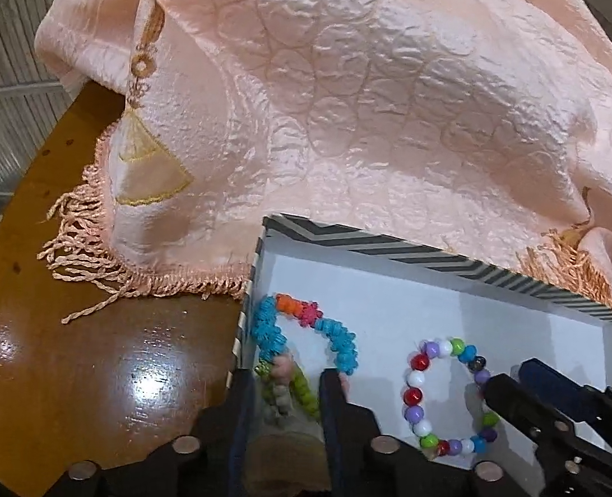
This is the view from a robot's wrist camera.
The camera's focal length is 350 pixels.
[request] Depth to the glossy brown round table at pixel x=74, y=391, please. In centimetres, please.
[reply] 12.9 centimetres.
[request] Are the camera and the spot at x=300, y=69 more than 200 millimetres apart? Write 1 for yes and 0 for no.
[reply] 0
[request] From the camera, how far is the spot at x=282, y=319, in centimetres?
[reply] 16.2 centimetres.
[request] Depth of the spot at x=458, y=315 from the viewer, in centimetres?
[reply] 18.9 centimetres.
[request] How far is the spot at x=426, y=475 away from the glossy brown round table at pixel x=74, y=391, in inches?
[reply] 6.2 inches.
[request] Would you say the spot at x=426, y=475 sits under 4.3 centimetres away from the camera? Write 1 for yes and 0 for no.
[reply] 0
